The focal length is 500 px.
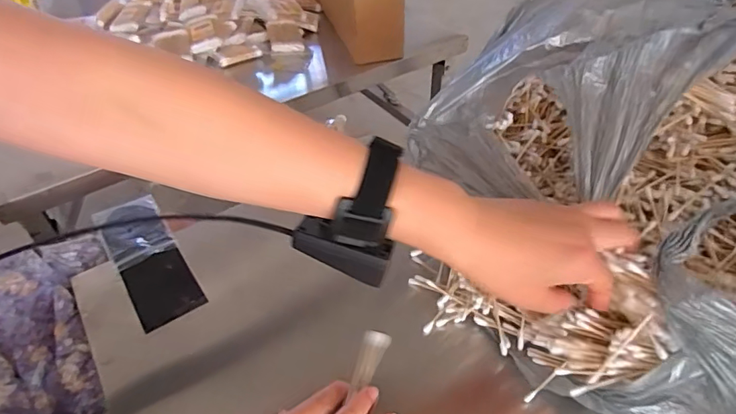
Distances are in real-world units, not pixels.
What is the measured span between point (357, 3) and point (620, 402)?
66.2 centimetres

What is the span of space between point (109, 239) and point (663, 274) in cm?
51.6

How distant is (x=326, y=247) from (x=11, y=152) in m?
0.523

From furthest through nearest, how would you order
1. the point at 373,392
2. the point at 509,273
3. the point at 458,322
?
1. the point at 458,322
2. the point at 373,392
3. the point at 509,273

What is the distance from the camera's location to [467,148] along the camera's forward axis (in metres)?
0.447

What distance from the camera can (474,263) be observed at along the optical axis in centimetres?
31.4

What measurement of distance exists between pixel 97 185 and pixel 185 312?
1.022ft

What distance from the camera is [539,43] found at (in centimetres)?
45.2

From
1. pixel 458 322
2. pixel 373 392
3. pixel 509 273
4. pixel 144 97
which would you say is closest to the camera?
pixel 144 97

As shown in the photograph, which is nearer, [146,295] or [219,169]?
[219,169]

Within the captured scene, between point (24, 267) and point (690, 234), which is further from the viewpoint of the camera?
point (24, 267)

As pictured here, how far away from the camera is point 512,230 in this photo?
318 millimetres

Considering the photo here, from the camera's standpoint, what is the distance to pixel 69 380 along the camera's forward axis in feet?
1.550

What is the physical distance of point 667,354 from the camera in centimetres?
34.1

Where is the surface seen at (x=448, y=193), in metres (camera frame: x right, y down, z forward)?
(0.051, -0.008, 0.317)

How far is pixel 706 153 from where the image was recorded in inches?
16.73

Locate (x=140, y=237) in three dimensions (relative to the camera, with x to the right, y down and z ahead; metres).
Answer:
(-0.247, 0.033, 0.541)

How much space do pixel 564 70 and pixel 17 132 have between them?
1.289ft

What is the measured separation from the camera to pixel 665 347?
0.341 m

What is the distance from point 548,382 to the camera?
39.7 centimetres

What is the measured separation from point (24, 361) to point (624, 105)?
573 mm

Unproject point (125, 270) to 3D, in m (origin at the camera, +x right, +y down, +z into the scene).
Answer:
(-0.247, 0.065, 0.510)

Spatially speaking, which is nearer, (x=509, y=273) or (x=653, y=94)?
(x=509, y=273)
